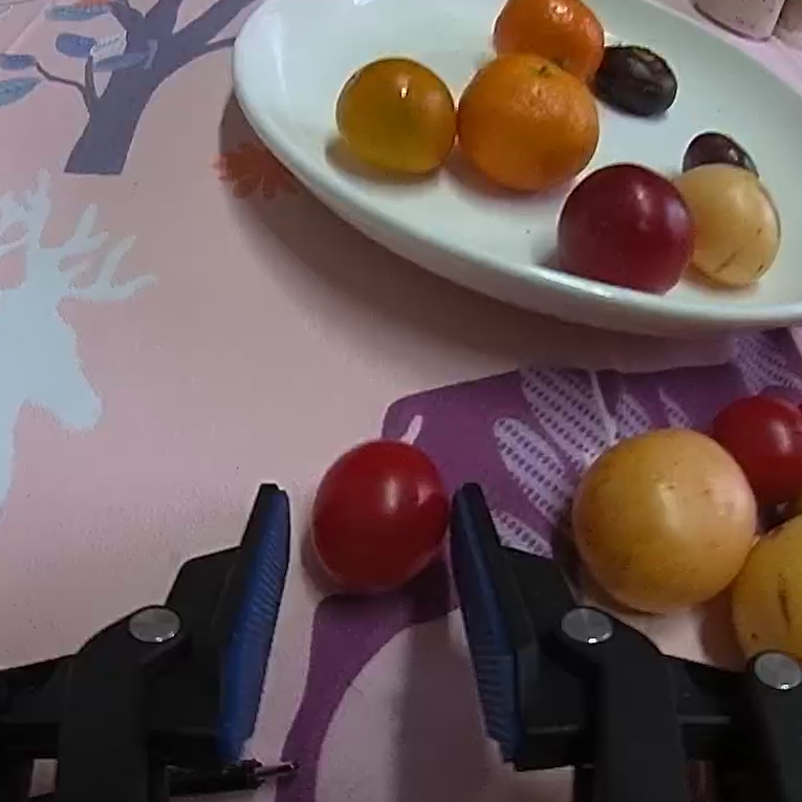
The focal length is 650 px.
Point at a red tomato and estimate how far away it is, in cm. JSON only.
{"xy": [378, 510], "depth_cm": 11.6}
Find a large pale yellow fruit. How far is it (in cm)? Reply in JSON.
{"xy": [665, 510], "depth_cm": 11.9}
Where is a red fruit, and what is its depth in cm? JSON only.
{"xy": [624, 231], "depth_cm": 15.2}
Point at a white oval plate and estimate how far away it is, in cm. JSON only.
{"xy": [431, 8], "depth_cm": 28.0}
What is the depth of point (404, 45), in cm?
26.4
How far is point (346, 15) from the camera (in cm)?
25.8
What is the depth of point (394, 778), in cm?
10.7
